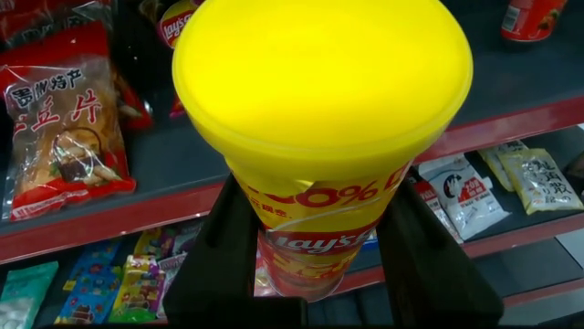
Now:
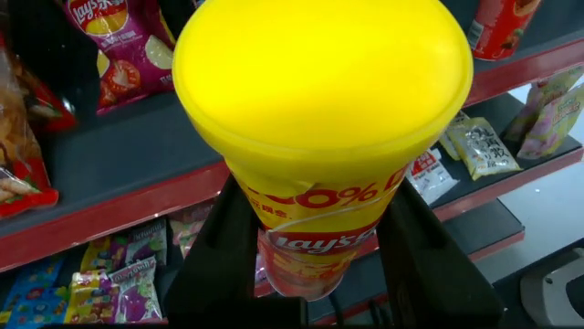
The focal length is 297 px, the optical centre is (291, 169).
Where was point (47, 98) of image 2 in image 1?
[133, 100]
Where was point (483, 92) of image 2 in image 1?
[547, 124]
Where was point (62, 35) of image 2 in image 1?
[150, 47]
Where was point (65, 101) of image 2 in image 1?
[146, 104]
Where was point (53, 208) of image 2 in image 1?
[130, 195]
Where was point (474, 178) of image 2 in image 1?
[529, 212]
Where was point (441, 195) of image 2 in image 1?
[489, 225]
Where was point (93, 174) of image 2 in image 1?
[164, 169]
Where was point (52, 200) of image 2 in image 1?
[130, 188]
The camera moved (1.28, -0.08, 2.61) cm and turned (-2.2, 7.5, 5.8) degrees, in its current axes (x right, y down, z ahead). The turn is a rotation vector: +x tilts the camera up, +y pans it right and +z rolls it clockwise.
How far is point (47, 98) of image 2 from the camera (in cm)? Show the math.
In image 1: (133, 100)
Lens distortion: small
Corrected for the turn = (133, 100) rotated by (2.2, -7.5, -5.8) degrees = (70, 101)
Parallax in x = 70 - 47 = 23 px
Pixels from centre = 70 - 291 = -221 px
Depth = (focal length * move right - pixels from centre * move ahead) / parallax = (297 * 1.28 - (-221) * 2.61) / 23 = (380.16 - (-576.81)) / 23 = 956.97 / 23 = 41.6 cm
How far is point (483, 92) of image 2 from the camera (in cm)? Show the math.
In image 1: (547, 124)
Lens distortion: small
Corrected for the turn = (547, 124) rotated by (2.2, -7.5, -5.8) degrees = (482, 95)
Parallax in y = 95 - 92 = 3 px, too small to triangulate
Depth by eye ~ 38.7 cm
